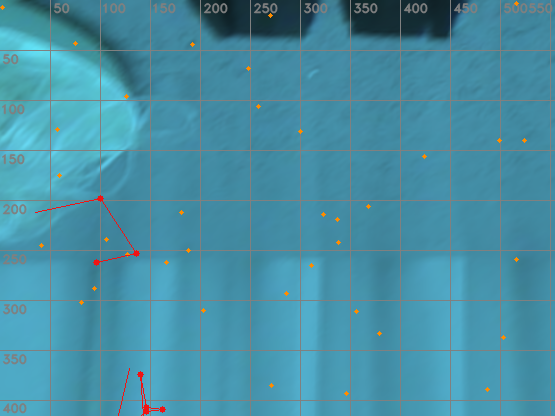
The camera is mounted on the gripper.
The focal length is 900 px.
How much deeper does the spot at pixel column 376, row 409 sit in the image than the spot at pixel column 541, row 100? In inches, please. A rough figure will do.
13 inches

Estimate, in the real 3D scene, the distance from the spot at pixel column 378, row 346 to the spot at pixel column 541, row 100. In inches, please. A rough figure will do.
16 inches

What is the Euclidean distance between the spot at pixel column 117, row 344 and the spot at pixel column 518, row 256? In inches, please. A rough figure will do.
14 inches

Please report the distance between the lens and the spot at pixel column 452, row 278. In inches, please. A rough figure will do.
31 inches

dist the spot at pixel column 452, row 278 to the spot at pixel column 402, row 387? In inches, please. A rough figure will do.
4 inches

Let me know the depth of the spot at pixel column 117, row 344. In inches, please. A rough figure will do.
32 inches

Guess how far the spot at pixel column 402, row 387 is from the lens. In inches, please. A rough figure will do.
31 inches

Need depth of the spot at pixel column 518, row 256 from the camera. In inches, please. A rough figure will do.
31 inches

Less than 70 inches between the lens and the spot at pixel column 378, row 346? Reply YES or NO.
YES

